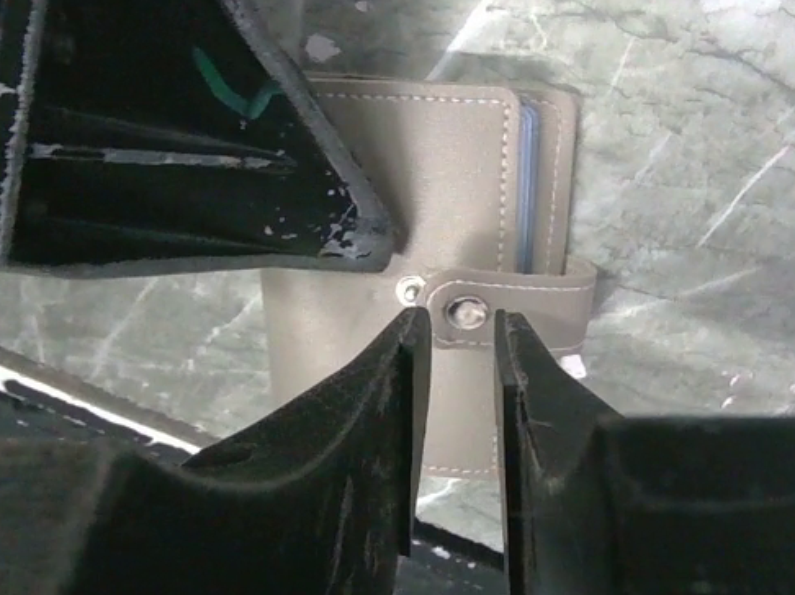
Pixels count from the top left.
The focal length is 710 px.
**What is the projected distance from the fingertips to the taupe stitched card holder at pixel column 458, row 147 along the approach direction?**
4.3 centimetres

